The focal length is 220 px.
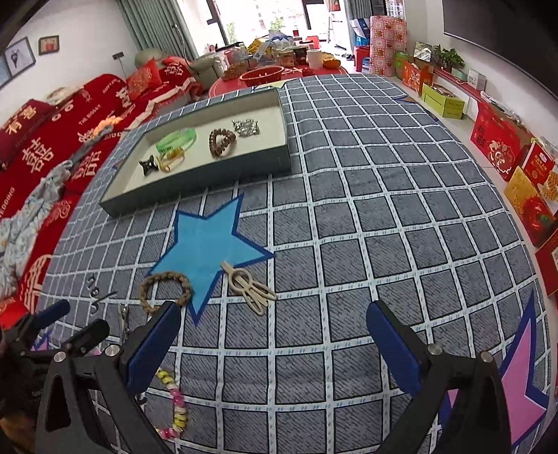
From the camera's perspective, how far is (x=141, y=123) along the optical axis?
3.705 ft

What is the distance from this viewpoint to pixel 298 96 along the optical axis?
0.380 meters

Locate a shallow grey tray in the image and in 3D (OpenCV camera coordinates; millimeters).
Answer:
(279, 162), at (0, -70, 234)

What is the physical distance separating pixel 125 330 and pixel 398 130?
1.383ft

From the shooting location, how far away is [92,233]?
0.890ft

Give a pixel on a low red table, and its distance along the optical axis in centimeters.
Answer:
[225, 85], 95.2 centimeters

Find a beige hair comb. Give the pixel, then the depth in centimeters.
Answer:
[250,288], 16.9 centimeters

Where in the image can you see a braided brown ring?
[167,291]

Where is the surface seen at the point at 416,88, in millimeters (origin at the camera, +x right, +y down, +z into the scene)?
(1327, -1355, 1499)

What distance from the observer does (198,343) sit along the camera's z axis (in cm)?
15.0

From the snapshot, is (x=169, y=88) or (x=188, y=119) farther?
(x=169, y=88)

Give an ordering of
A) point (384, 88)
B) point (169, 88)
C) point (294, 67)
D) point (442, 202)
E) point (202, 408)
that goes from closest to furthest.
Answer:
point (202, 408) → point (442, 202) → point (384, 88) → point (294, 67) → point (169, 88)

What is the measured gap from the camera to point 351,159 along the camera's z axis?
0.784ft

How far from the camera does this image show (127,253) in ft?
0.735

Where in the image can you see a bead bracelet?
(181, 417)

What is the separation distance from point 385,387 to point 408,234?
0.127 meters

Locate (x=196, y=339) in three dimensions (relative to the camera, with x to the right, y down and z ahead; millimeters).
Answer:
(-66, 89, 152)

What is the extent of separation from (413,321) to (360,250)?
0.073m

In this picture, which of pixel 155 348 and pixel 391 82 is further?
pixel 391 82

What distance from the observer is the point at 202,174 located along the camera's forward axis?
9.37 inches

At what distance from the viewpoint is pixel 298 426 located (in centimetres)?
10.1

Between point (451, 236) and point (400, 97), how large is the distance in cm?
32.7
